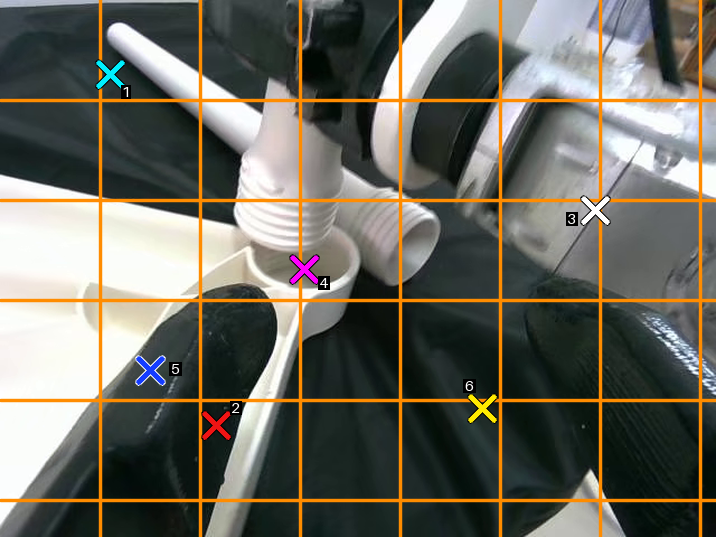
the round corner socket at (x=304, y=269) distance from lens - 243 mm
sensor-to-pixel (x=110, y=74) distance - 381 mm
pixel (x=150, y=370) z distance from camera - 63 mm
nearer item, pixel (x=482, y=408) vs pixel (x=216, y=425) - pixel (x=216, y=425)
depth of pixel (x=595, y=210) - 107 mm
